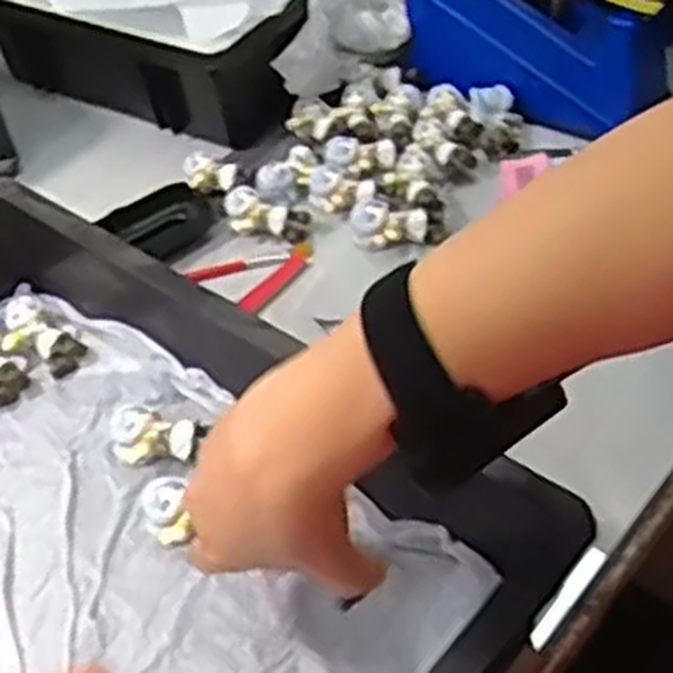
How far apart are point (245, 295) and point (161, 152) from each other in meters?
0.189

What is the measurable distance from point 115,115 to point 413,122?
254 millimetres

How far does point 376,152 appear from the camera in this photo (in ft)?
2.357

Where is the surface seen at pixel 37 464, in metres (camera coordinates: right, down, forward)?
(-0.166, 0.071, 0.583)

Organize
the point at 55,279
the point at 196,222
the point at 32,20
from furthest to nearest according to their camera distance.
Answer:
the point at 32,20 > the point at 196,222 > the point at 55,279

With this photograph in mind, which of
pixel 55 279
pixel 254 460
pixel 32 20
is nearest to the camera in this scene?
pixel 254 460

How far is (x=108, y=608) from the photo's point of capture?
51.2 cm

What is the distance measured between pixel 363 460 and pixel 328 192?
1.216 ft

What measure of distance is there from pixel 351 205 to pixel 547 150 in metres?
0.140

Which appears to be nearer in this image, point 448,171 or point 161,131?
point 448,171

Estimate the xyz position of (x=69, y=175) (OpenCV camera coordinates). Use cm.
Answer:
(-21.7, -13.2, 83.7)

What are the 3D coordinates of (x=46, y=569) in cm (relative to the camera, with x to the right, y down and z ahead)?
(-14.6, 11.7, 53.0)

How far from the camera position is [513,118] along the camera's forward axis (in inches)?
28.28

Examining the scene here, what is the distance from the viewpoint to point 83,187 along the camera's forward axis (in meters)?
0.830

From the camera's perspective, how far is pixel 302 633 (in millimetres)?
487

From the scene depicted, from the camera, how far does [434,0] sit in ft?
2.379

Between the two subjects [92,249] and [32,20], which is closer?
[92,249]

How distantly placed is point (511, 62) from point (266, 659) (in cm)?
43.9

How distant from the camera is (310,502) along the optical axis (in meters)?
0.368

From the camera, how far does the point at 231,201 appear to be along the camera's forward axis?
27.88 inches

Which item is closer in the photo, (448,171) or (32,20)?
(448,171)

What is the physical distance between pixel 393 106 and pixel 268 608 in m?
0.396

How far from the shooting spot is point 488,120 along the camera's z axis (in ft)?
2.359
